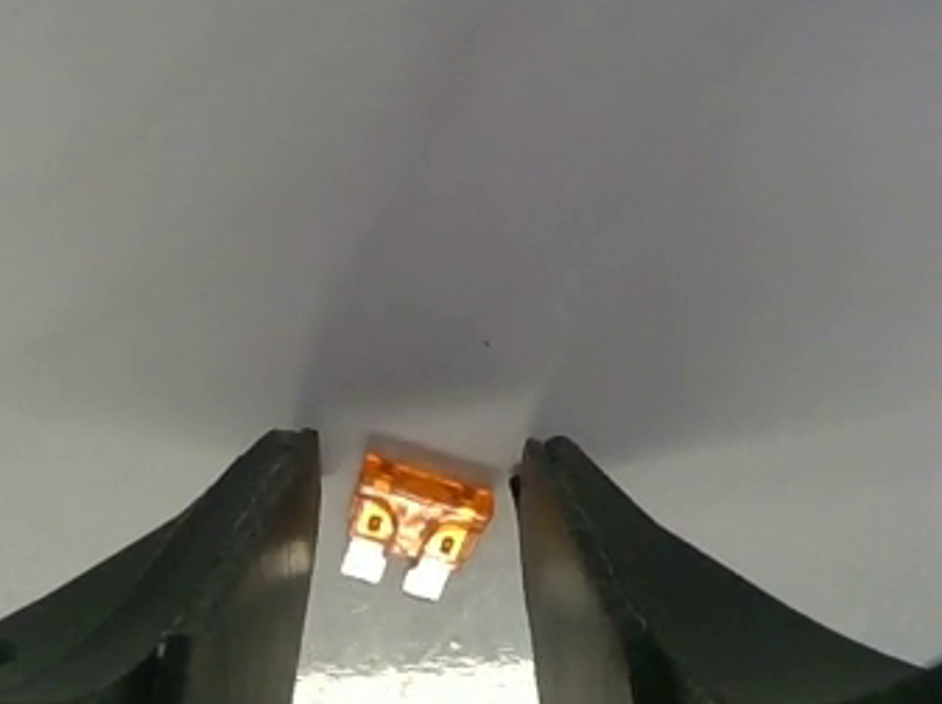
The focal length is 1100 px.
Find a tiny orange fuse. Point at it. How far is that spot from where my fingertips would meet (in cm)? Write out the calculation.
Where the fingertips would meet: pixel (396, 458), depth ≈ 14.9 cm
Tiny orange fuse: pixel (420, 507), depth ≈ 15.2 cm
Forward = object depth - fingertip depth = 15.2 - 14.9 = 0.3 cm
Right of the fingertips ≈ 0.3 cm
Down from the fingertips ≈ 0.7 cm
Total distance = √(forward² + right² + down²) = √(0.3² + 0.3² + 0.7²) = 0.8 cm
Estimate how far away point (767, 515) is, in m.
0.155
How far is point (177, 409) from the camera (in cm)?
15.1
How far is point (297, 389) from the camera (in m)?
0.150
